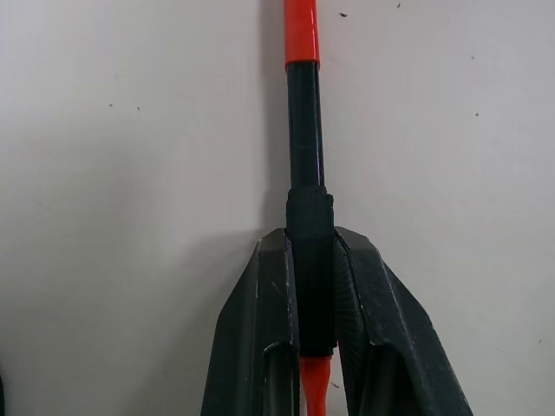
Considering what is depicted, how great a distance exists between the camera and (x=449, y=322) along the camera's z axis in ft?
0.310

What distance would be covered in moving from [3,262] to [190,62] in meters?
0.077

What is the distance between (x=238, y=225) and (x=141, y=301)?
0.109 feet

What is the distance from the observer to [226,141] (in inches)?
3.86

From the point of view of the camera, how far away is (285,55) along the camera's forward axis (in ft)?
0.315

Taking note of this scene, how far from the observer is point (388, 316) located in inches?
2.47

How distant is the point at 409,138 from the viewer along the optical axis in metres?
0.100

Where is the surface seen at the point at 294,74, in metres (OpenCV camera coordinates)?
(0.005, -0.038, 0.094)

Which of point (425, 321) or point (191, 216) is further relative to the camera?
point (191, 216)

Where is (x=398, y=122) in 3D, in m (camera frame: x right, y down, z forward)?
(0.036, -0.026, 0.100)

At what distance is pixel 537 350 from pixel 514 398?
15 mm

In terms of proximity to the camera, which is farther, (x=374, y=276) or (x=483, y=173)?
(x=483, y=173)

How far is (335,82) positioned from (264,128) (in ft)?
0.083

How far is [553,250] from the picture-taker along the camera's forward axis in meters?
0.098

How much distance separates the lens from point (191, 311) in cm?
9.3

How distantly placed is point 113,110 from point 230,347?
0.076m

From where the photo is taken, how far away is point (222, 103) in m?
0.099

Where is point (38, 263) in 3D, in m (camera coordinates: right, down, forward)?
(-0.066, 0.014, 0.093)

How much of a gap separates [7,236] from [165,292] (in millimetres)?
47

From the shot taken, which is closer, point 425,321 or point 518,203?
point 425,321

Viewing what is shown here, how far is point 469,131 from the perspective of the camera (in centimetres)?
10.1
